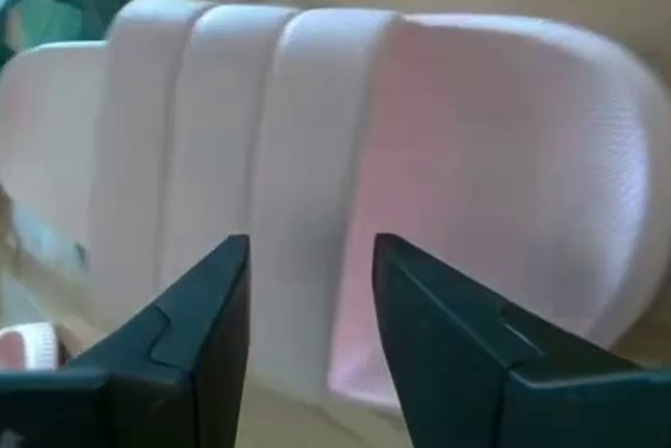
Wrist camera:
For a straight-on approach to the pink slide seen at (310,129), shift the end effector 0.1 cm to the left and 2.3 cm up.
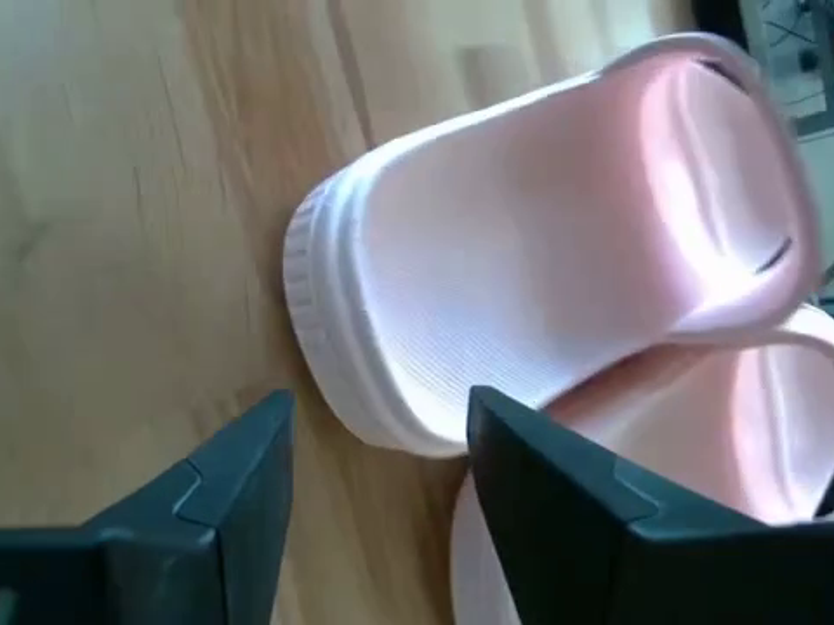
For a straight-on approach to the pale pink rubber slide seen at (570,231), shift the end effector 6.2 cm to the right and 1.9 cm up.
